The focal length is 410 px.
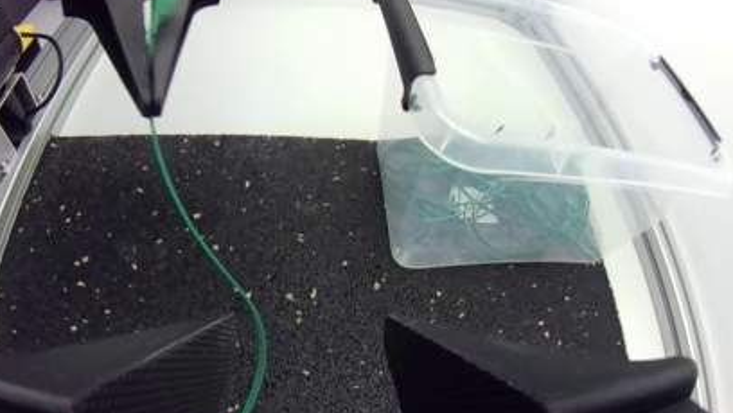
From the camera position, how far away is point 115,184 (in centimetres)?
32.6

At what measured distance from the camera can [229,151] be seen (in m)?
0.369

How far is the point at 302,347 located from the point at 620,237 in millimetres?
293

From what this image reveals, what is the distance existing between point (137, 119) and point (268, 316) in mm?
264

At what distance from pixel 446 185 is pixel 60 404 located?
0.226m

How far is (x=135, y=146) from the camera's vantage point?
1.161 feet

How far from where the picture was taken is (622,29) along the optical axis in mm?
317

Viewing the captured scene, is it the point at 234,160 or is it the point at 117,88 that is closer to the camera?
the point at 234,160

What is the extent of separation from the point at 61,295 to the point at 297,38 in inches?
16.53

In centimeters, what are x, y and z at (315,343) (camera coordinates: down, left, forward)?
(10.0, 3.6, 28.4)

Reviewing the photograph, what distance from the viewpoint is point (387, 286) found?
0.321 meters

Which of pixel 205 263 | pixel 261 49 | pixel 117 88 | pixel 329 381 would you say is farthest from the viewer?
pixel 261 49

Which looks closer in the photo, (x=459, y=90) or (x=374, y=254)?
(x=374, y=254)

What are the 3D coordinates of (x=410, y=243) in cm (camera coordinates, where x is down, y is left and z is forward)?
(2.7, -3.3, 30.5)

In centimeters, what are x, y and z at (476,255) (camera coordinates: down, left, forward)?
(4.0, -9.2, 32.7)

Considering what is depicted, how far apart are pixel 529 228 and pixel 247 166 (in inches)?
9.82

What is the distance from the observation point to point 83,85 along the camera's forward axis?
399mm

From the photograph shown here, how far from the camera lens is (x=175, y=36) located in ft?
0.339

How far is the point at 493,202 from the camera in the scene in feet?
0.843

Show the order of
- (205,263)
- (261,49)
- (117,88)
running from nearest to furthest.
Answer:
(205,263)
(117,88)
(261,49)

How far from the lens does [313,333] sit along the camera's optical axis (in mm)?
289

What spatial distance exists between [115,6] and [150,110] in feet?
0.118

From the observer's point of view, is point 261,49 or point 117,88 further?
point 261,49
